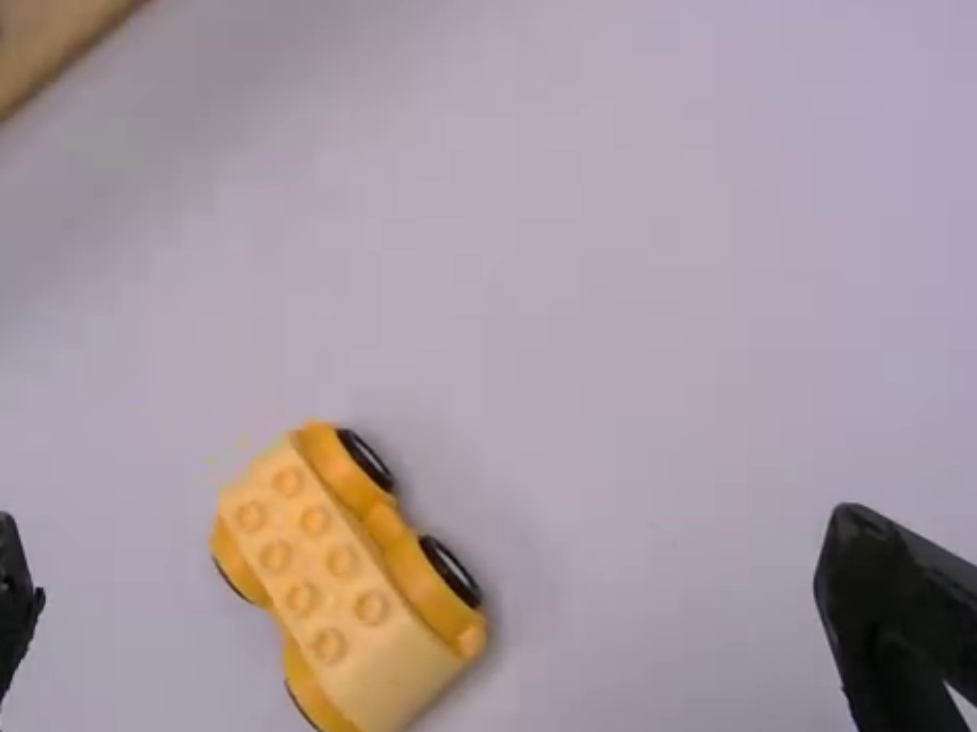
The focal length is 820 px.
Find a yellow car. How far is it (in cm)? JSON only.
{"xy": [371, 602], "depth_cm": 22.9}
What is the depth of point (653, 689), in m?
0.233
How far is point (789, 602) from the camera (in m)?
0.231
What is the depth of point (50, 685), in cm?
29.3
